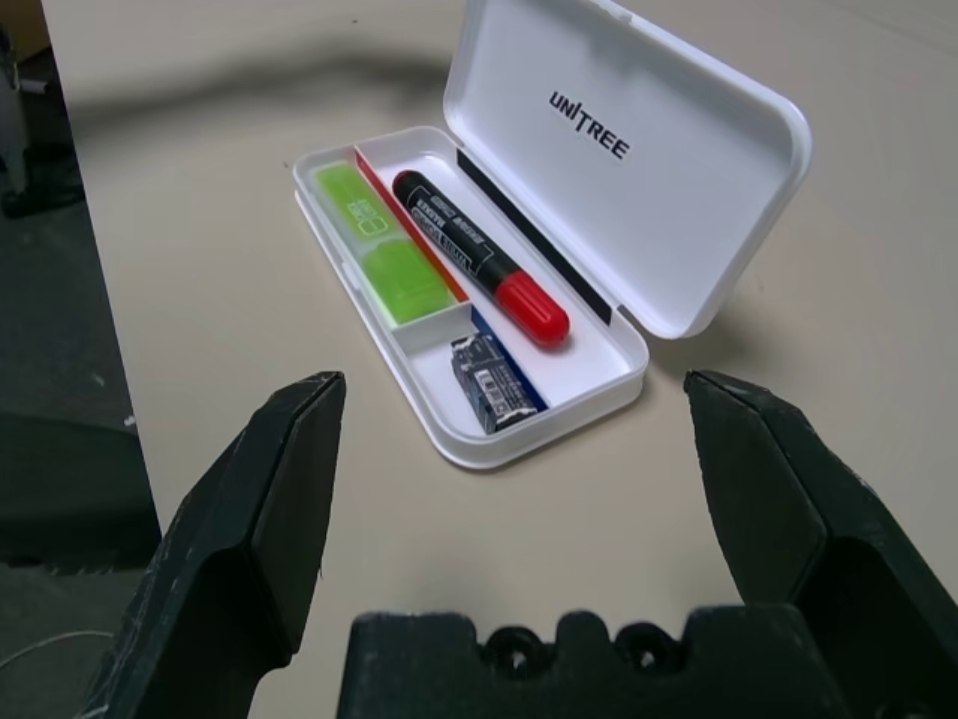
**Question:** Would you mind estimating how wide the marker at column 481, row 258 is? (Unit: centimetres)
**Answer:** Roughly 1.7 cm

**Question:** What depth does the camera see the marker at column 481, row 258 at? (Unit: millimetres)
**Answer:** Roughly 248 mm

